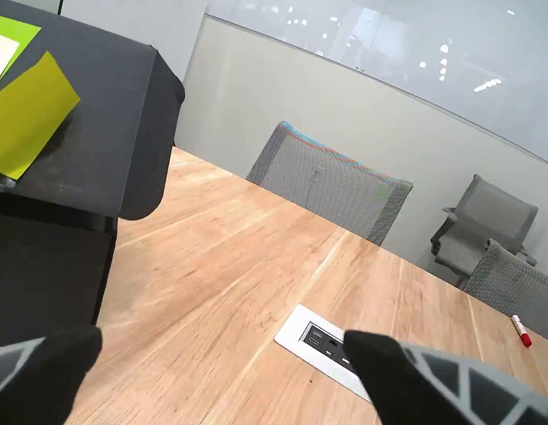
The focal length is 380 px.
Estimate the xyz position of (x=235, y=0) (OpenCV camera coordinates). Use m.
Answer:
(-0.262, -1.571, 2.754)

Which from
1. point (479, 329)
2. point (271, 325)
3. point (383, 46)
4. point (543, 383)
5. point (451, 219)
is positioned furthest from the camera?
point (383, 46)

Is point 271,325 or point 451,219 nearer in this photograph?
point 271,325

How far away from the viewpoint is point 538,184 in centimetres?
234.1

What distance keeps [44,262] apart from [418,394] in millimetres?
318

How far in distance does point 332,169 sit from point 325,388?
0.772m

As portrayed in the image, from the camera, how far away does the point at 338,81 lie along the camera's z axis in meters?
2.640

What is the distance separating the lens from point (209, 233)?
71.8 cm

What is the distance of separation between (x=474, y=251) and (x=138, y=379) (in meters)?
2.405

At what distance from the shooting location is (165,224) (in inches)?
26.83

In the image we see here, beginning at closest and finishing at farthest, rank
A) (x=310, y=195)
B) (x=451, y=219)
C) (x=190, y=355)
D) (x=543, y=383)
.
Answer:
(x=190, y=355) < (x=543, y=383) < (x=310, y=195) < (x=451, y=219)

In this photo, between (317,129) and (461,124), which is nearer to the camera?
(461,124)

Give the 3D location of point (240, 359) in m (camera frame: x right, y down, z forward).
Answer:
(-0.038, 0.180, 0.454)

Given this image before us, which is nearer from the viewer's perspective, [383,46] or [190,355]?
[190,355]

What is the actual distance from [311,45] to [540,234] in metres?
1.940

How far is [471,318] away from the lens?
86.9 centimetres

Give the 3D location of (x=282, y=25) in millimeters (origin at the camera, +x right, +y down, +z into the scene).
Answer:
(80, -1324, 2683)

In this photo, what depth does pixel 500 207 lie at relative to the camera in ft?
7.741

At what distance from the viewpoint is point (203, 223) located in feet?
2.470

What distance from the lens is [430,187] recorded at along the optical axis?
257.3 centimetres

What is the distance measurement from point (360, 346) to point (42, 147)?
0.241 meters

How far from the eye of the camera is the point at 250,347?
0.482 m

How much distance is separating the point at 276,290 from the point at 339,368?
17.0 centimetres
